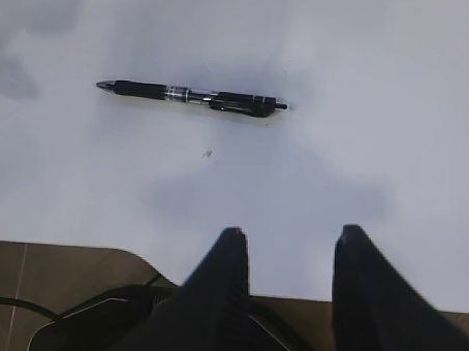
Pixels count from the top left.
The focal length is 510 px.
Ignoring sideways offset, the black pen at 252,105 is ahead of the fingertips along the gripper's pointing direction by 0.250 metres.
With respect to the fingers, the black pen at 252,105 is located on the left.
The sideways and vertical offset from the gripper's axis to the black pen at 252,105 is 0.021 metres to the left and 0.061 metres down.
